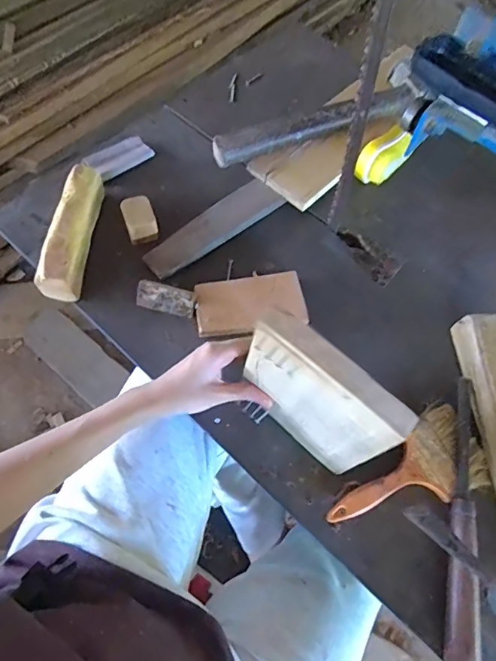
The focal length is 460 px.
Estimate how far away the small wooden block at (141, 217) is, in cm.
59.0
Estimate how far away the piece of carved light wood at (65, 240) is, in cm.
57.0
